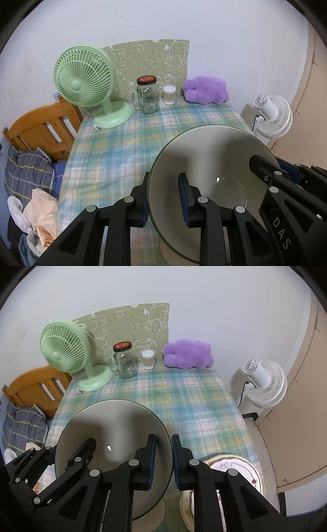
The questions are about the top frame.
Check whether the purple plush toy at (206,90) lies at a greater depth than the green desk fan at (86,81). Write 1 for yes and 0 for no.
1
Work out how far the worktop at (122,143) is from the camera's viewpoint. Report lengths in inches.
Maybe 15.5 inches.
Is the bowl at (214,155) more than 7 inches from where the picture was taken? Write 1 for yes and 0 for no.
0
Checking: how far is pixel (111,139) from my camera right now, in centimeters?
The depth is 40.6 centimeters.
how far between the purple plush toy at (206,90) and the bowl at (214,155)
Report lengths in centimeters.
Roughly 44.9 centimeters.
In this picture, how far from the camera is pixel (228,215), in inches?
I'd say 2.5 inches.
